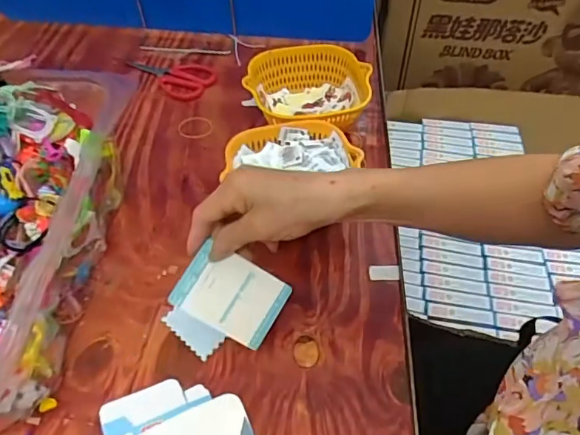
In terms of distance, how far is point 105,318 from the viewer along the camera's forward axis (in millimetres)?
464

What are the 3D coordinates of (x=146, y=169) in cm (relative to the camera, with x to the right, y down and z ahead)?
(-17.4, -5.8, 58.6)

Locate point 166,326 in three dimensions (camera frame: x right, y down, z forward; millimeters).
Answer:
(-117, 104, 457)

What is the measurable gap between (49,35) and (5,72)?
380 millimetres

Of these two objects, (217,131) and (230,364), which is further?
(217,131)

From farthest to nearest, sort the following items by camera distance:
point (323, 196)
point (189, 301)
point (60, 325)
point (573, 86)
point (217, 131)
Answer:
point (573, 86)
point (217, 131)
point (60, 325)
point (189, 301)
point (323, 196)

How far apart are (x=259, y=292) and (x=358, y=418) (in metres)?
0.14

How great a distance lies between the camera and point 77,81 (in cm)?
48.8

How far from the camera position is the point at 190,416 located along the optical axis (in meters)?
0.28

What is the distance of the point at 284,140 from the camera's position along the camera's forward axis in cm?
54.7

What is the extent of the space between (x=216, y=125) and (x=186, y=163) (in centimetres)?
7.8

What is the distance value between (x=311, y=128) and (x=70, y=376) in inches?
13.70

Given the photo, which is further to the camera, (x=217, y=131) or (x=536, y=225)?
(x=217, y=131)

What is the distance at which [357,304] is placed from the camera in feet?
1.53

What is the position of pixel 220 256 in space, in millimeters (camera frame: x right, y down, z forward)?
(-58, 33, 404)

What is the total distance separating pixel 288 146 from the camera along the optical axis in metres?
0.55

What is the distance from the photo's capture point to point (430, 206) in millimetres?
376

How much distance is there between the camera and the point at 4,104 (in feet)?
1.49

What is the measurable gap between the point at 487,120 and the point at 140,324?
0.71 metres

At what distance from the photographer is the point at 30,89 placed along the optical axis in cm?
48.0

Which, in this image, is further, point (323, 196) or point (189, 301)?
point (189, 301)

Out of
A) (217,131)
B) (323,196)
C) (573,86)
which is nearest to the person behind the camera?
(323,196)

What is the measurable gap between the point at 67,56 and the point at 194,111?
254 mm
